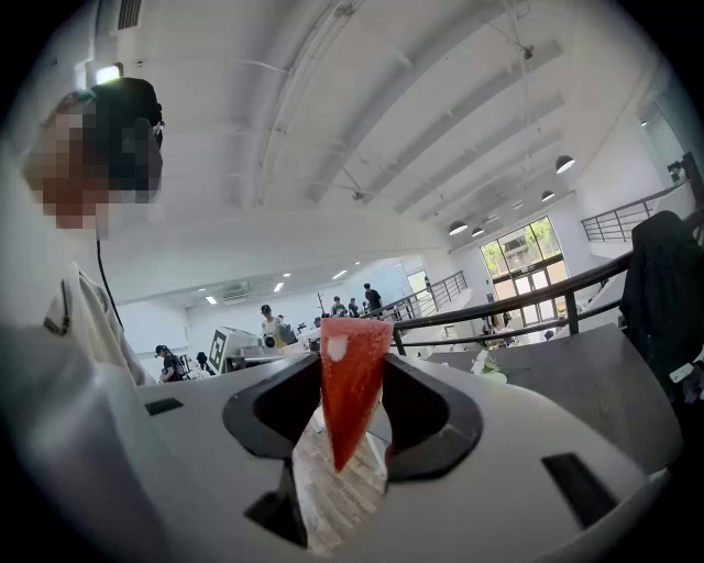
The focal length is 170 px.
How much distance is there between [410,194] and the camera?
4221mm

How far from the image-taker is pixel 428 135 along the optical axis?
7.693ft

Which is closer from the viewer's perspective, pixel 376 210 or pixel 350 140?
pixel 350 140

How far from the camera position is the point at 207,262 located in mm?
1980

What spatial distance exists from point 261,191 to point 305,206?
1.00 meters

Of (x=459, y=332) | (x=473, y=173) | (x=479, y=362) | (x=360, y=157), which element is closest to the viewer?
(x=479, y=362)

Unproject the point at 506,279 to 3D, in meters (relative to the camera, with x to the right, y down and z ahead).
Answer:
(6.491, 0.069, 5.497)

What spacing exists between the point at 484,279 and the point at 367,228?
573.6 centimetres

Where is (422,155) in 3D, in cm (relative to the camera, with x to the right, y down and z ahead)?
(147.3, -251.9, 282.1)

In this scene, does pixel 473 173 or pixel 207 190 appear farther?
pixel 473 173

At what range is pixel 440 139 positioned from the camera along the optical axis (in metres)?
2.42

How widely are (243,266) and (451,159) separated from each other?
4.81 m

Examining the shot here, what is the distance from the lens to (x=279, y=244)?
2676 mm

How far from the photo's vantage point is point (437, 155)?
287.2 centimetres

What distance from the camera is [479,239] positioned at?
5802 millimetres

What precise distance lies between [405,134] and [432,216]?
3613 millimetres

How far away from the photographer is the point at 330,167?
100.49 inches

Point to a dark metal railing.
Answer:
[528, 302]
